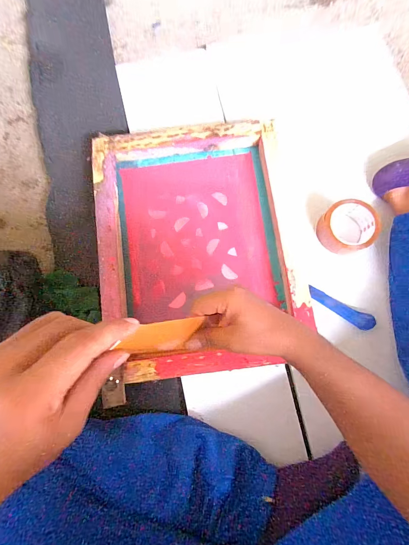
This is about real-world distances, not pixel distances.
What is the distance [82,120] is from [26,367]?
65.7cm

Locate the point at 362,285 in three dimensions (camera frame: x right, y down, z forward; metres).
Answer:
(0.303, 0.026, 0.538)

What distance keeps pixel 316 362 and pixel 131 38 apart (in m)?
0.767

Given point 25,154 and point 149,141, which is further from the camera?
point 25,154

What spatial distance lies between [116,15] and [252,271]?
668mm

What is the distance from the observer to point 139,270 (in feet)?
1.778

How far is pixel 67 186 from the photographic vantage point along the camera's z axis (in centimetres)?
63.2

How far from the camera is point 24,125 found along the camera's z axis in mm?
624

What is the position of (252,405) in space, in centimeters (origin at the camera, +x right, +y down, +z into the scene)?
(9.0, 25.2, 52.8)

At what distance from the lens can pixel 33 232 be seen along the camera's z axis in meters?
0.579

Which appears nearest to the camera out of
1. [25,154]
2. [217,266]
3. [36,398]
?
[36,398]

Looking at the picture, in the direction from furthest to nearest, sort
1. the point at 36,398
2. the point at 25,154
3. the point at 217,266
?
the point at 25,154, the point at 217,266, the point at 36,398

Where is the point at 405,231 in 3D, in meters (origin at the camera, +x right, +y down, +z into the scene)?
(0.371, -0.076, 0.516)

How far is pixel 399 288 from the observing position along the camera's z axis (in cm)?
52.2

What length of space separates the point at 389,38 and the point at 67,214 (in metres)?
0.816

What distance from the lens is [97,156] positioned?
551 millimetres

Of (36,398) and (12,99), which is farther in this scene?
(12,99)

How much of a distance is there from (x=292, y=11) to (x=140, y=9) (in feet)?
1.139

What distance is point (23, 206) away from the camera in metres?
0.590

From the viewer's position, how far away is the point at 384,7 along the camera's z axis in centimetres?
62.9

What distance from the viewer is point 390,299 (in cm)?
53.4

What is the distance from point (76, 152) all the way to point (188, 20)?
15.38 inches

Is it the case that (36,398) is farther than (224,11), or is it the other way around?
(224,11)
